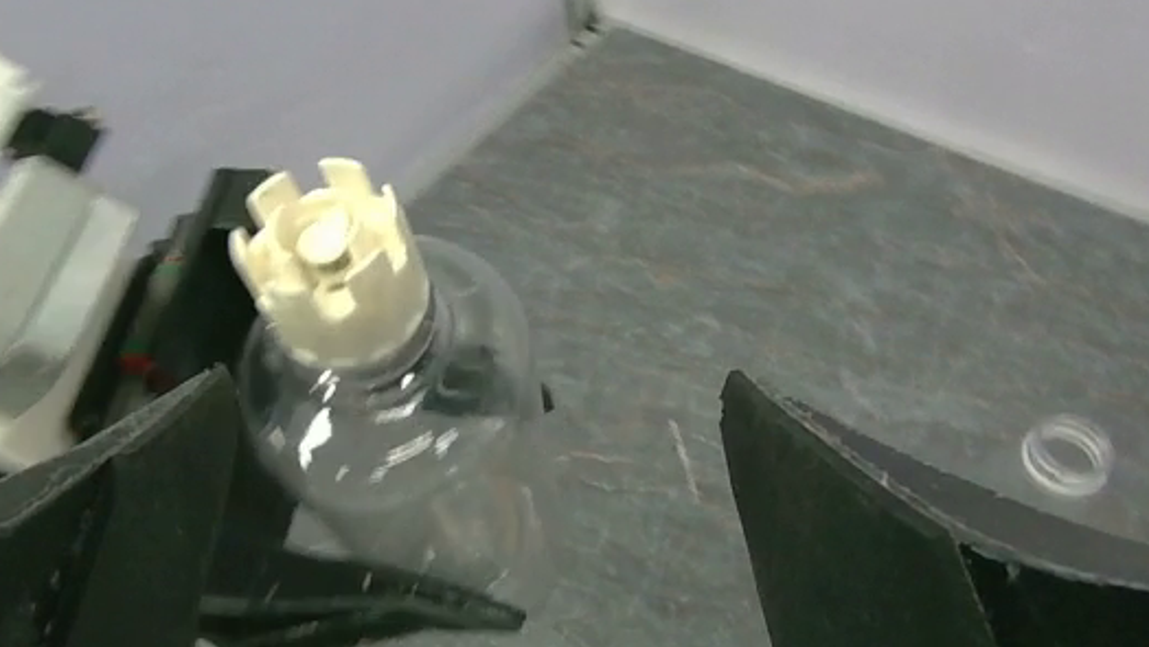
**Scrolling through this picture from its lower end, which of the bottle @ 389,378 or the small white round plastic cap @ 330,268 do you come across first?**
The bottle.

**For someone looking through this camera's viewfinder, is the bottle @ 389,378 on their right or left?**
Left.

